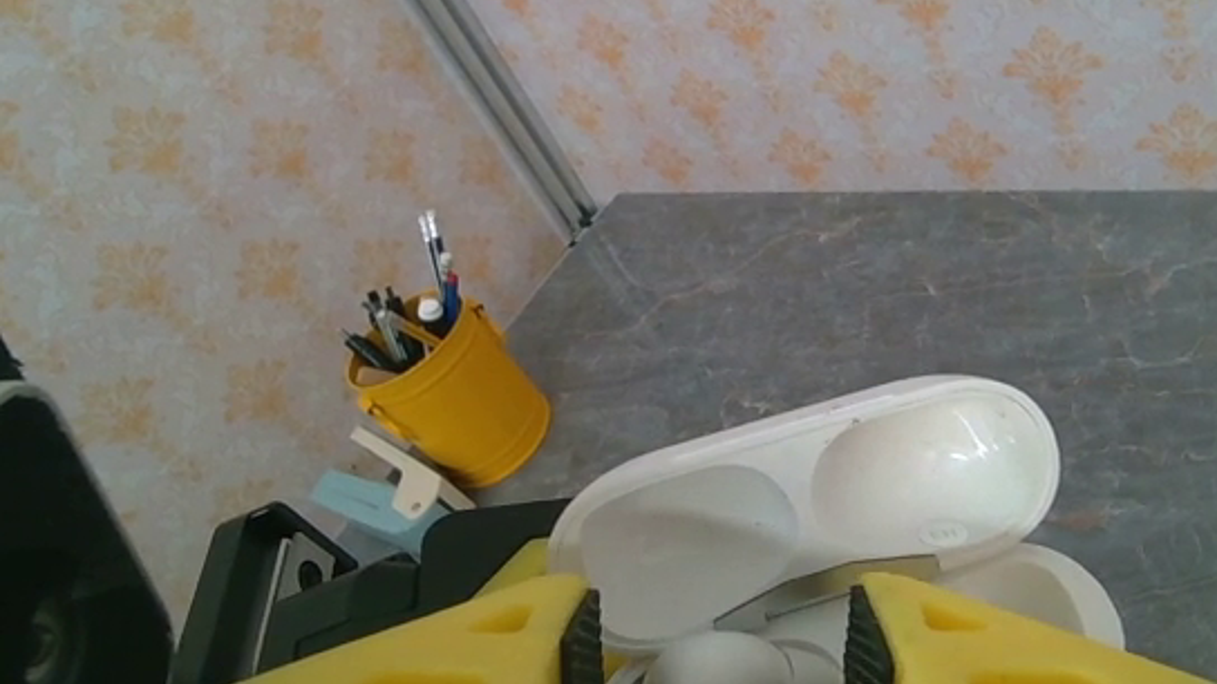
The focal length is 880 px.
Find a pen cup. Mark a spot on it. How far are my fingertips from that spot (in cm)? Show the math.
Where the fingertips would meet: pixel (728, 616), depth: about 9.3 cm
Pen cup: pixel (464, 405), depth: about 59.0 cm
Forward = object depth - fingertip depth = 59.0 - 9.3 = 49.7 cm
Right of the fingertips: about -17.6 cm
Down from the fingertips: about 4.5 cm
Distance = sqrt(forward^2 + right^2 + down^2) = sqrt(49.7^2 + (-17.6)^2 + 4.5^2) = 52.9 cm
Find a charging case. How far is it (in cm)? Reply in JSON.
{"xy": [936, 468], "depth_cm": 10.2}
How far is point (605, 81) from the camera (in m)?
0.76
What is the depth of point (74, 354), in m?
0.59
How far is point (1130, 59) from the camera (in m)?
0.51
